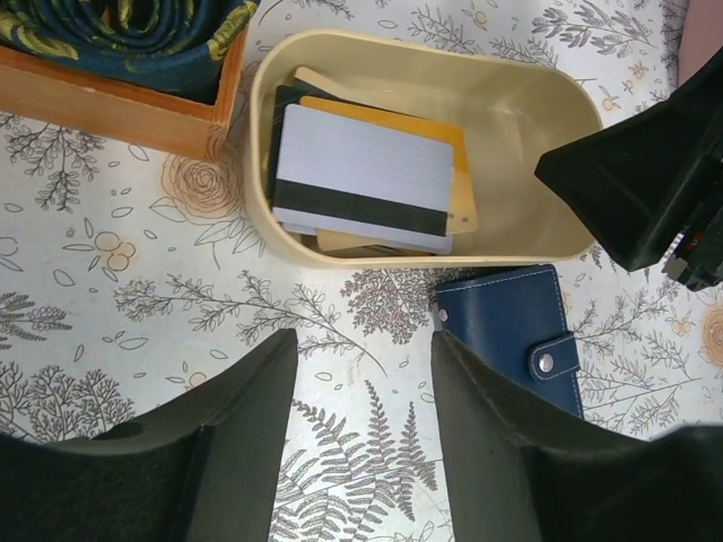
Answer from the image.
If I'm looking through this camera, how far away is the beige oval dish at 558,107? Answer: 26.6 cm
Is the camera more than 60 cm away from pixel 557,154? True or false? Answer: false
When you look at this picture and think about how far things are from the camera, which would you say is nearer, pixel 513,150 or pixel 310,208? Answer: pixel 310,208
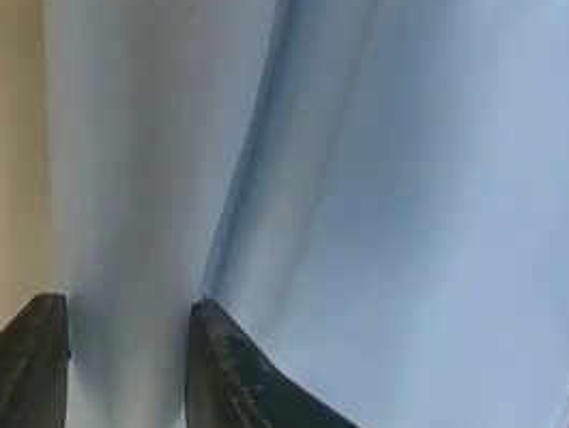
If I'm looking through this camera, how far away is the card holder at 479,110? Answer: 15.3 cm
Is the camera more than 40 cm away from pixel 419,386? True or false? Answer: false
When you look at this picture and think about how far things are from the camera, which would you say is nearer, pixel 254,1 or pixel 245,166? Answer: pixel 254,1
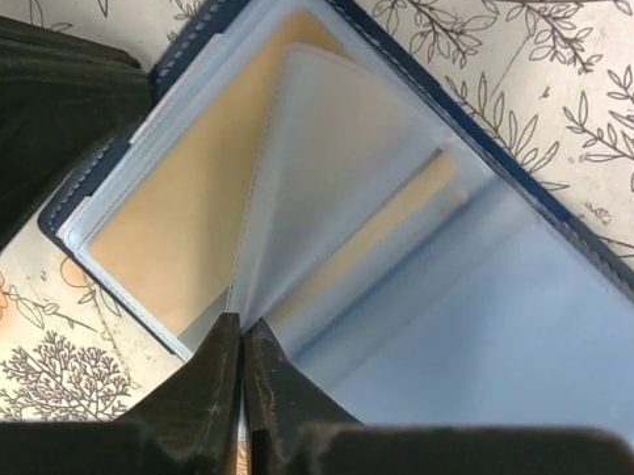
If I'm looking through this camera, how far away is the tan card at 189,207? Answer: 15.4 cm
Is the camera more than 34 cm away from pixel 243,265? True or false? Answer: false
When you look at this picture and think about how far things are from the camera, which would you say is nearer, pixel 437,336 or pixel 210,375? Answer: pixel 210,375
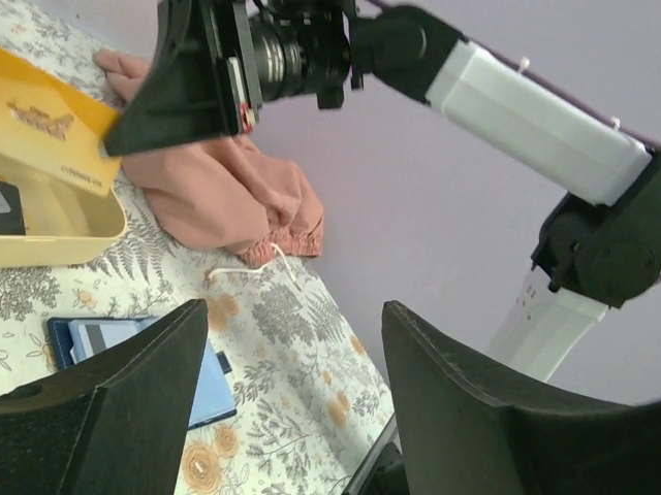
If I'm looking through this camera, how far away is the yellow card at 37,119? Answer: 24.3 cm
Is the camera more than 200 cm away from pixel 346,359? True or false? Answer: false
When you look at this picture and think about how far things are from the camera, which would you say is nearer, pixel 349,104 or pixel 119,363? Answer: pixel 119,363
